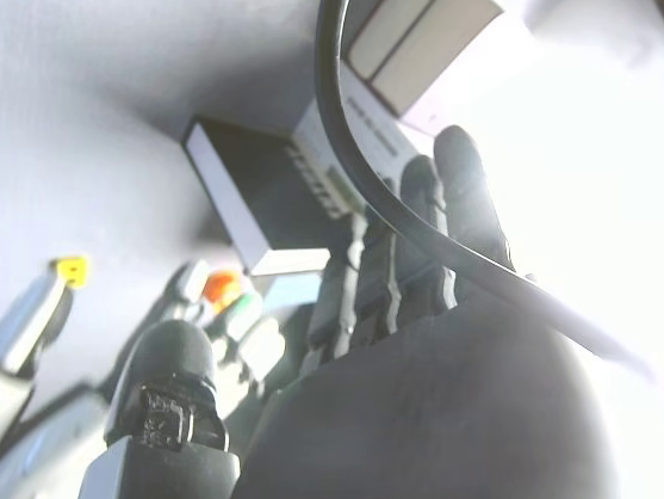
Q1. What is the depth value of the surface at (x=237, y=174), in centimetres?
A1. 31.4

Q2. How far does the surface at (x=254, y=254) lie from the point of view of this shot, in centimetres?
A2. 29.8

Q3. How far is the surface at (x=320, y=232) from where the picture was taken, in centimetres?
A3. 33.4

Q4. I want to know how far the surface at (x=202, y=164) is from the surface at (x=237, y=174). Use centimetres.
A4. 3.8

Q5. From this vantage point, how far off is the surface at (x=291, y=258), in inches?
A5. 12.0

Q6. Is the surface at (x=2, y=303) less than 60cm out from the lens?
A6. Yes.

